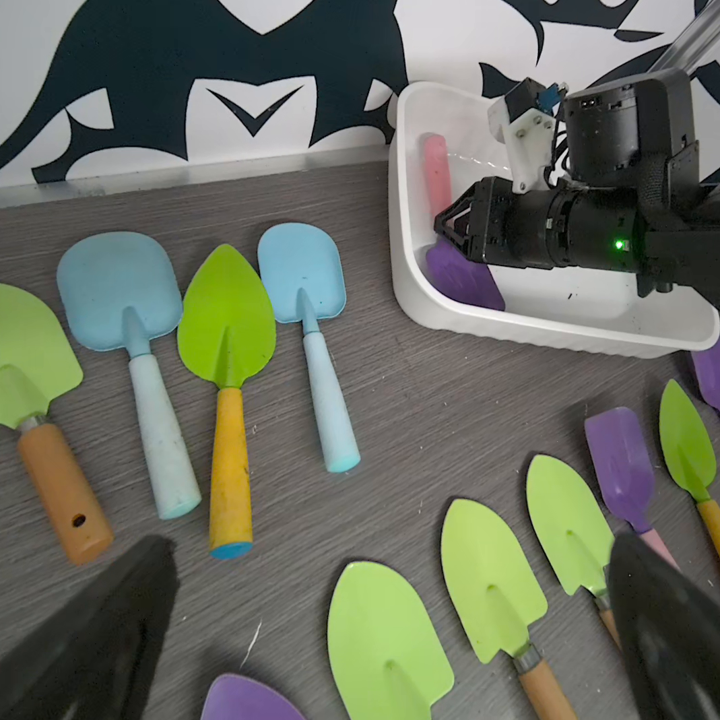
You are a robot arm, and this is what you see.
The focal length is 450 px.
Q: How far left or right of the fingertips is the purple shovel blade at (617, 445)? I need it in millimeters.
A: Right: 219mm.
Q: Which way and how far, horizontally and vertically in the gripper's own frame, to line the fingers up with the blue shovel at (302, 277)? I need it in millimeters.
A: Left: 66mm, down: 64mm.
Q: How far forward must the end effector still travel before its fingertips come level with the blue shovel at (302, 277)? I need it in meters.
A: About 0.293m.
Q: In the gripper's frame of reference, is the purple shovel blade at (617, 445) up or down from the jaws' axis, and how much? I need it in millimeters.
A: Down: 207mm.
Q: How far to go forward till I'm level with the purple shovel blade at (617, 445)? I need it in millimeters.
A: About 257mm.
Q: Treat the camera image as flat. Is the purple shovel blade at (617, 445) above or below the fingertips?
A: Above.
